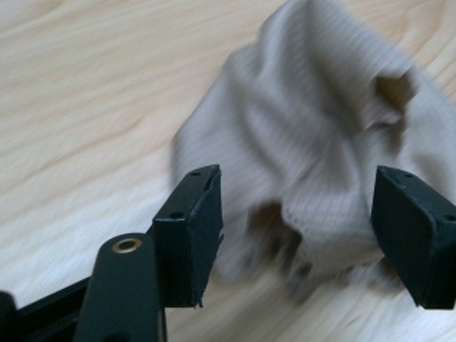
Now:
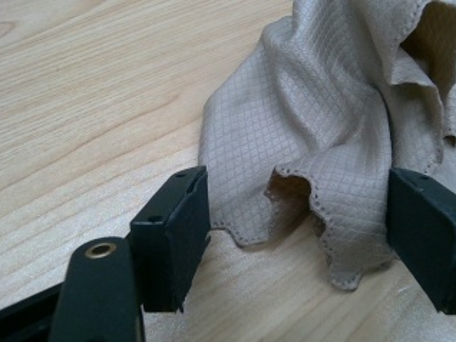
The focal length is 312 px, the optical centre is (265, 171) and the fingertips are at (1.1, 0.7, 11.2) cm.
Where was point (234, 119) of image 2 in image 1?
[205, 149]
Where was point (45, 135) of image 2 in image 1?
out of view
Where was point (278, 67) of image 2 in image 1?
[247, 101]
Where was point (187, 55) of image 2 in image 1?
[147, 77]
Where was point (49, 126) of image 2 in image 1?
[0, 149]
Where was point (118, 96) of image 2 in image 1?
[75, 120]
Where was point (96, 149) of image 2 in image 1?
[53, 177]
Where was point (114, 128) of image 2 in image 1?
[70, 155]
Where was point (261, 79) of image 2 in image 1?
[226, 109]
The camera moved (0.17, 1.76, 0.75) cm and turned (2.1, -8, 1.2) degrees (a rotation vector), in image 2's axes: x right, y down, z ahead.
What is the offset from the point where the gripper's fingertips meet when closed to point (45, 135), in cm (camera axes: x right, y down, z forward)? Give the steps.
In image 1: out of view, so can't triangulate
Depth ~ 12.5 cm
Right of the camera = (x - centre x) * depth / focal length = (45 - 265) * 12.5 / 312 = -8.8 cm
Down from the camera = (y - centre y) * depth / focal length = (135 - 171) * 12.5 / 312 = -1.4 cm
Offset = (right, down, depth) - fingertips = (-8.8, -1.4, 12.5) - (1.1, 0.7, 11.2) = (-9.9, -2.1, 1.3) cm
If I closed now, would that point be between the fingertips? no
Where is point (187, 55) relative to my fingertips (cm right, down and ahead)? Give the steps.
In image 1: (147, 77)
Lens distortion: small
With the camera's turn undone = (147, 77) rotated by (-2.1, 8, -1.2) degrees = (194, 95)
Shift in y = 95 - 55 = 40 px
Pixels from centre = 95 - 171 = -76 px
Depth = (focal length * move down - pixels from centre * move ahead) / shift = (312 * 1.76 - (-76) * 0.75) / 40 = (549.12 - (-57)) / 40 = 606.12 / 40 = 15.2 cm
Right of the camera = (x - centre x) * depth / focal length = (187 - 265) * 15.2 / 312 = -3.8 cm
Down from the camera = (y - centre y) * depth / focal length = (55 - 171) * 15.2 / 312 = -5.7 cm
Offset = (right, down, depth) - fingertips = (-3.8, -5.7, 15.2) - (1.1, 0.7, 11.2) = (-4.9, -6.4, 4.0) cm
If I closed now, would that point be between the fingertips? no
